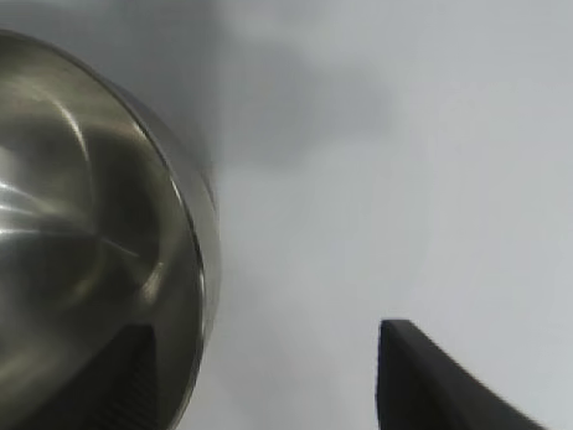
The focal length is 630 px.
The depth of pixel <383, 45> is 30.3cm.
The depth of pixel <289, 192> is 32.0cm.
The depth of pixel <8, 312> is 34.0cm.
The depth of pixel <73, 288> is 34.5cm.
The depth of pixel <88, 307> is 34.4cm.
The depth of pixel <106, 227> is 33.8cm.
